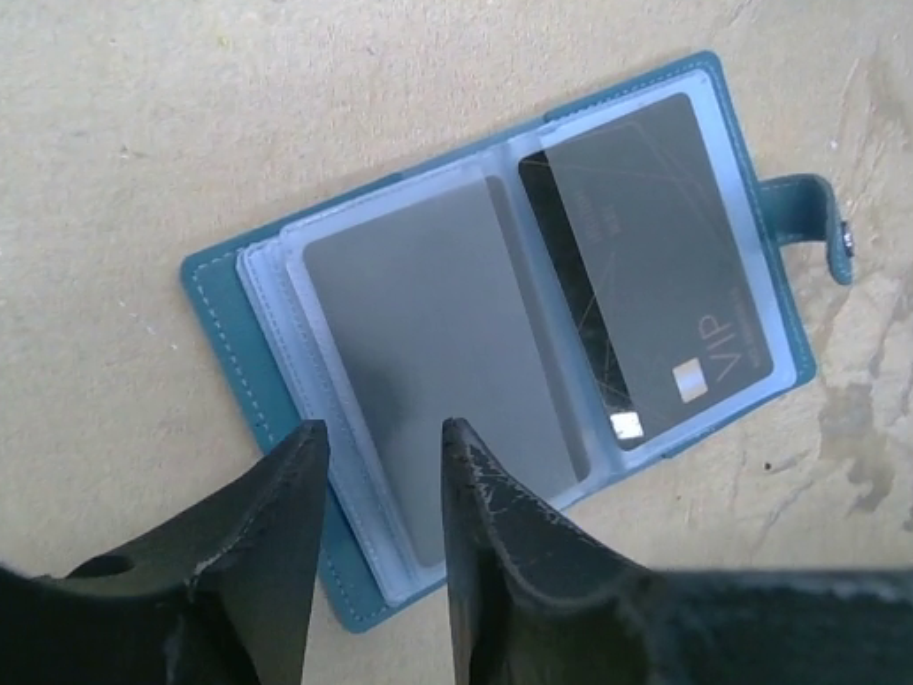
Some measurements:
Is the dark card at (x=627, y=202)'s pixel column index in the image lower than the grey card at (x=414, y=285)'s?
No
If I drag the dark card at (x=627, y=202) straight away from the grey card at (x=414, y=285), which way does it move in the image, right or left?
Right
